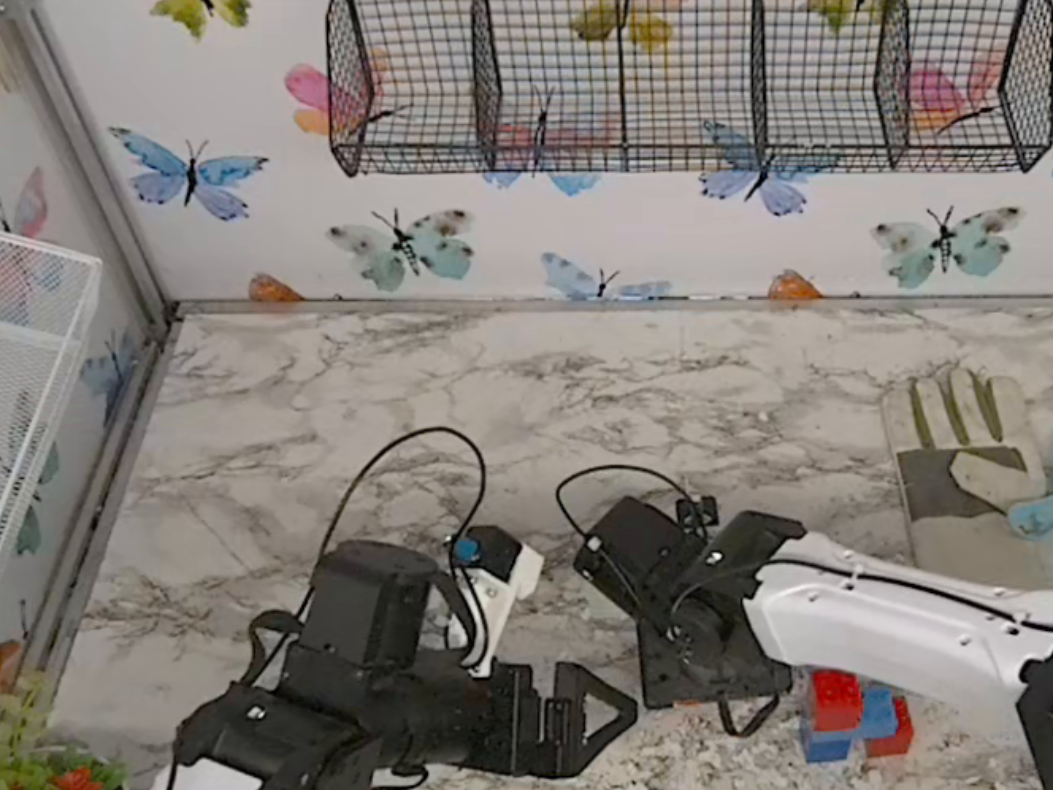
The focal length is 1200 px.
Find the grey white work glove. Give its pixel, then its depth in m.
(985, 425), 1.123 m
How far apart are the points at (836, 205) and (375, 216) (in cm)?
46.0
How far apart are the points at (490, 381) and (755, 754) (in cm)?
45.4
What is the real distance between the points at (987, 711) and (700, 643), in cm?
18.1
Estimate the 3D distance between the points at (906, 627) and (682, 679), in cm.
28.3
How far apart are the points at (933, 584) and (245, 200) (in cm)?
84.6
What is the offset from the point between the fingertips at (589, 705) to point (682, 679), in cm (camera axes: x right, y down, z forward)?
6.3, -0.8, 4.2
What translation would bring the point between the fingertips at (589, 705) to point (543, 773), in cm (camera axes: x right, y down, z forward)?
-2.1, 1.7, -9.6
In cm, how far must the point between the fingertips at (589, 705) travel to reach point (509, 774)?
11.2
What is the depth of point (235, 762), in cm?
56.6
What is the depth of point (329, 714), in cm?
63.4
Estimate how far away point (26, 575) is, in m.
1.054
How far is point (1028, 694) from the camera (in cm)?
52.7
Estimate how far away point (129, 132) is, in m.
1.111
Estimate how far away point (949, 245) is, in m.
1.220
